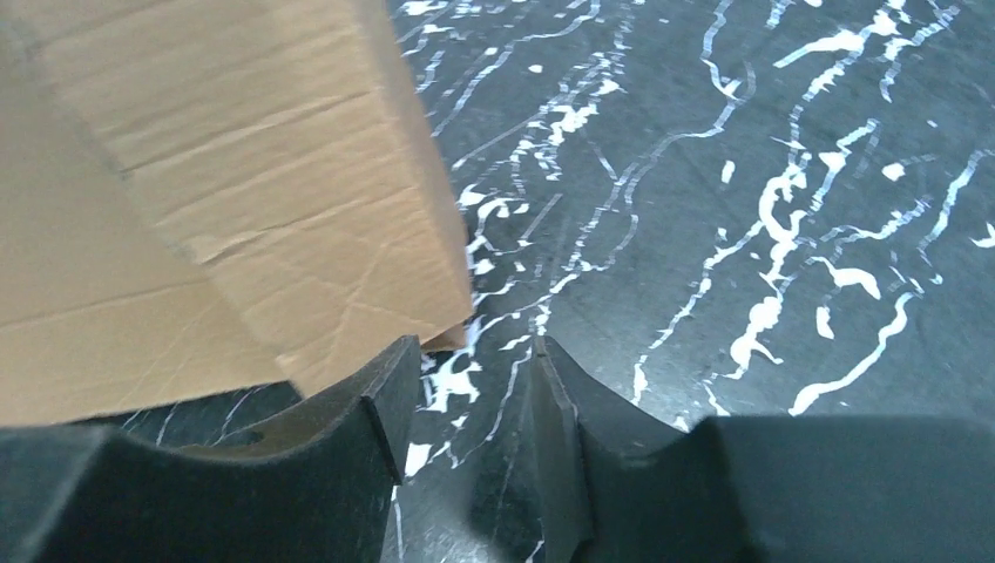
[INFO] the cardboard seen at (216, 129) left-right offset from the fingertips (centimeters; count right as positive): -5.3
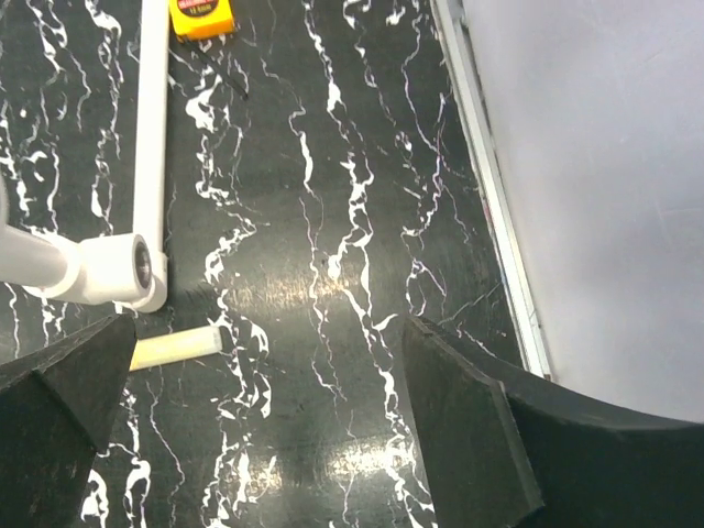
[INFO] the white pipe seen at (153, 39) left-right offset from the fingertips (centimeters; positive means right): -11.2
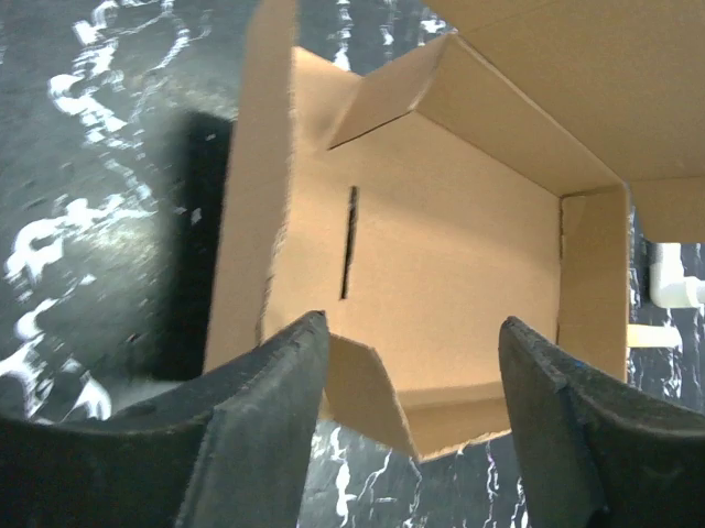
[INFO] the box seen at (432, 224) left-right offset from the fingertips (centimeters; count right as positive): 1.1
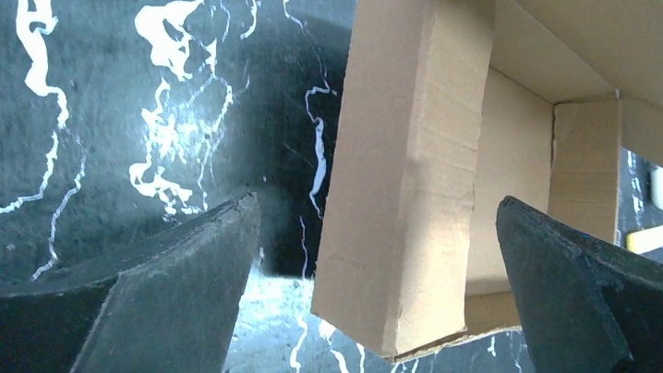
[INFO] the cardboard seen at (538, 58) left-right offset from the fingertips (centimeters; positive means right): 10.8
